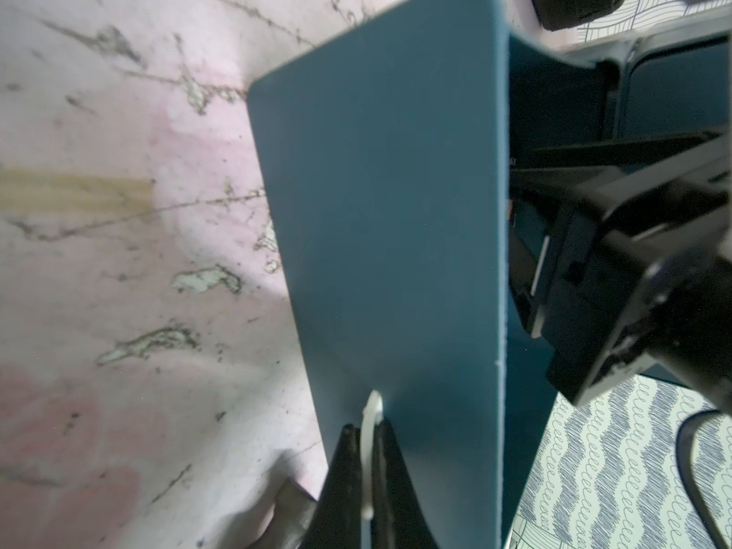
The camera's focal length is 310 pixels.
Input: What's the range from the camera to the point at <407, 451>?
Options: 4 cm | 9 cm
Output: 9 cm
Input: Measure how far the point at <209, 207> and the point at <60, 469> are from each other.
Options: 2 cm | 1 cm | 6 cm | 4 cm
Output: 6 cm
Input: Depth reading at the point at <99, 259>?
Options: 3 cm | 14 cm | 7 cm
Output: 7 cm
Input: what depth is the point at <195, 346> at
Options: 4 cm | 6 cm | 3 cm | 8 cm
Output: 8 cm
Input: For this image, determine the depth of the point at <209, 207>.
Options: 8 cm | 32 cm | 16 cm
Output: 8 cm
